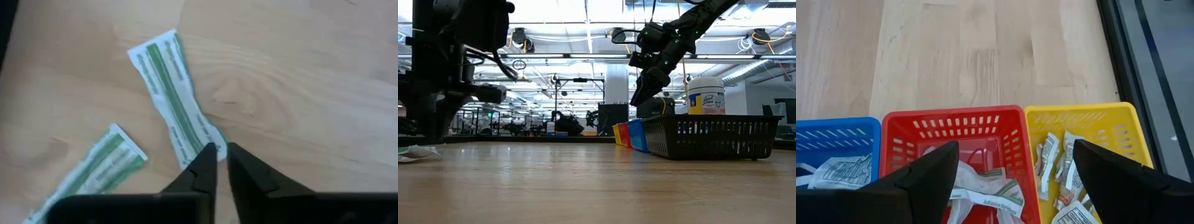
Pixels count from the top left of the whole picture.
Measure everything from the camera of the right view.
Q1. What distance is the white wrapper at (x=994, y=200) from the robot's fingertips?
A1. 0.069 meters in a straight line.

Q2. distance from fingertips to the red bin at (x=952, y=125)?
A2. About 0.089 meters straight-line.

